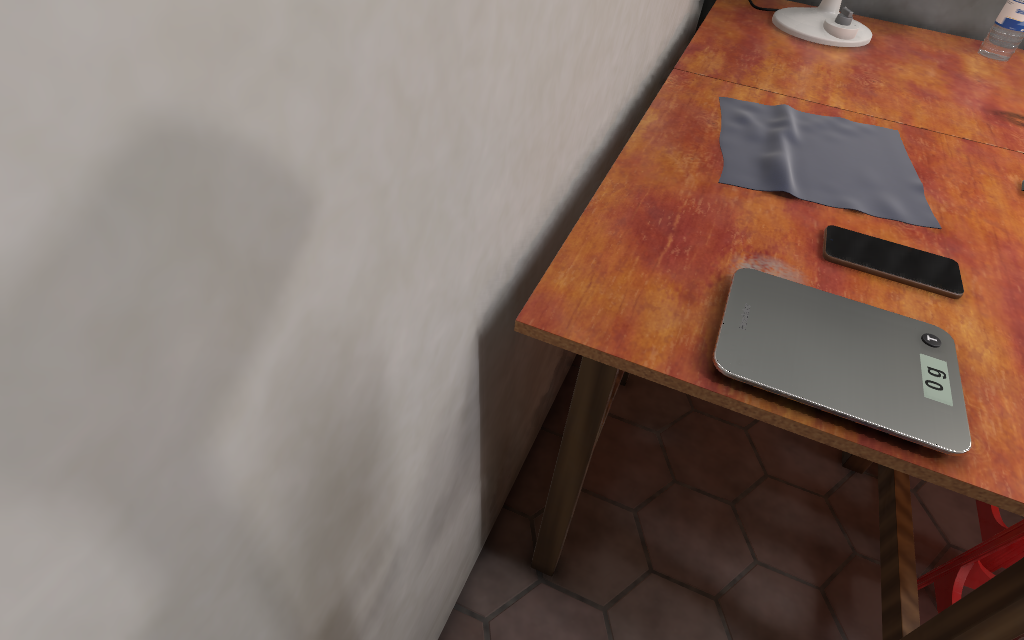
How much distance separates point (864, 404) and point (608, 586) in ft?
2.470

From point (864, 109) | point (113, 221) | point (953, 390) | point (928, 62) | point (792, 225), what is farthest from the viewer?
point (928, 62)

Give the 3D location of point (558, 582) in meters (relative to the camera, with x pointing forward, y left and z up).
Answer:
(1.136, -0.087, -0.491)

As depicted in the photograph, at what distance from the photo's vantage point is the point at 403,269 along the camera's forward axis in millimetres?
412

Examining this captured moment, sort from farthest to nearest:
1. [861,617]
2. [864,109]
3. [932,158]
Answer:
[861,617], [864,109], [932,158]

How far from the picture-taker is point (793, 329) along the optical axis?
23.40 inches

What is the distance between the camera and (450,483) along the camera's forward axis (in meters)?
0.748

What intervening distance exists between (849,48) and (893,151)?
47.2cm

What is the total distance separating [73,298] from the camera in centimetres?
19.1

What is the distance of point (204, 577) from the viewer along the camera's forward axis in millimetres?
313

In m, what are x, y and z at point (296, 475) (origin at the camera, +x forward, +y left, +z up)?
(0.368, 0.131, -0.094)

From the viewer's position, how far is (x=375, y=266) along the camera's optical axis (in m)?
0.373

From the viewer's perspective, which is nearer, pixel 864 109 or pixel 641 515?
pixel 864 109

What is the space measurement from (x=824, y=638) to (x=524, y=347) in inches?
31.44

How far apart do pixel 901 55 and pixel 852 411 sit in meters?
1.105

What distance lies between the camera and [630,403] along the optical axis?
1461 millimetres

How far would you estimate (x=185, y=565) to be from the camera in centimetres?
29.4

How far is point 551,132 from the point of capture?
640 mm

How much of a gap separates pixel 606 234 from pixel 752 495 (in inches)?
34.05

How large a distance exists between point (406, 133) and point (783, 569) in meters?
1.191

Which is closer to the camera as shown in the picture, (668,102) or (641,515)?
(668,102)

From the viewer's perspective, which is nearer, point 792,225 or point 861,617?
point 792,225

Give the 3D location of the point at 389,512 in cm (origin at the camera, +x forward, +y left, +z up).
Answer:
(56.1, 11.3, -17.8)
